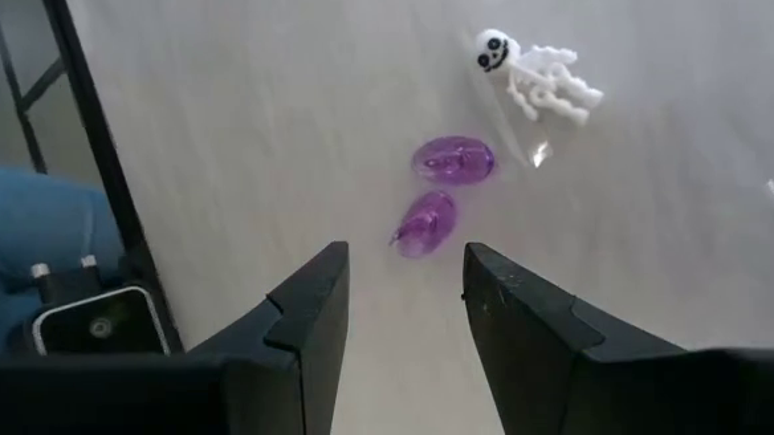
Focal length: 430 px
Relative to the white skeleton, the gripper is on the left.
In image terms, the vertical direction the small purple cone-shaped trinket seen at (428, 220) must move to reach the white skeleton is up.
